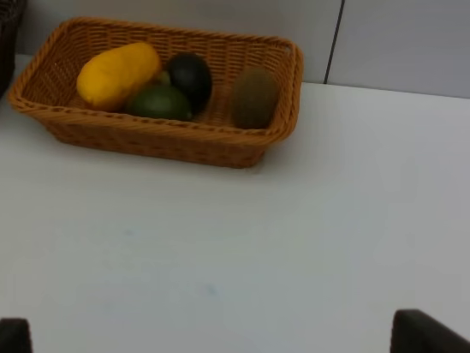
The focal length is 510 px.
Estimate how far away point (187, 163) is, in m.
0.558
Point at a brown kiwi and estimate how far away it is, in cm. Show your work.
Location: (256, 90)
Endpoints: (232, 97), (277, 97)
Span in pixels = 277 - 232 = 45 px
True span ~ 5.0 cm
Depth = focal length * true span / span in pixels = 510 * 5.0 / 45 = 56.7 cm
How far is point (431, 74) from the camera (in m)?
0.645
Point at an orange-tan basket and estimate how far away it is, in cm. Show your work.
Location: (43, 93)
Endpoints: (19, 77), (297, 106)
Span in pixels = sqrt((297 - 19)**2 + (106 - 77)**2) = 280 px
True span ~ 29.6 cm
Depth = focal length * true span / span in pixels = 510 * 29.6 / 280 = 53.9 cm
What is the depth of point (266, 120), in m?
0.566
